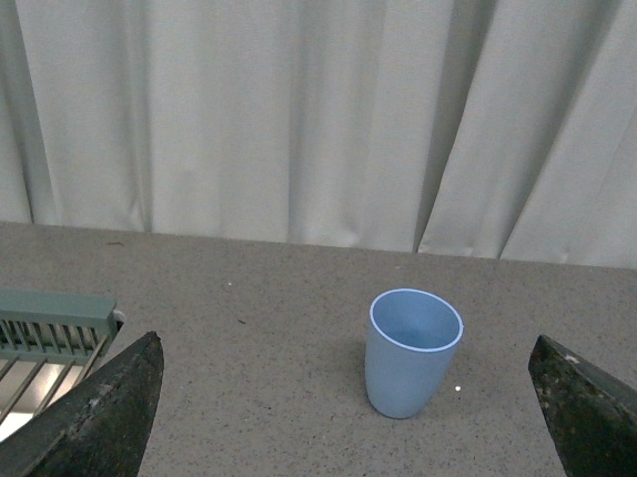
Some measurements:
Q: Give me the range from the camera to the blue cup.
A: Around 338 mm.
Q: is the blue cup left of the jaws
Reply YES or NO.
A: NO
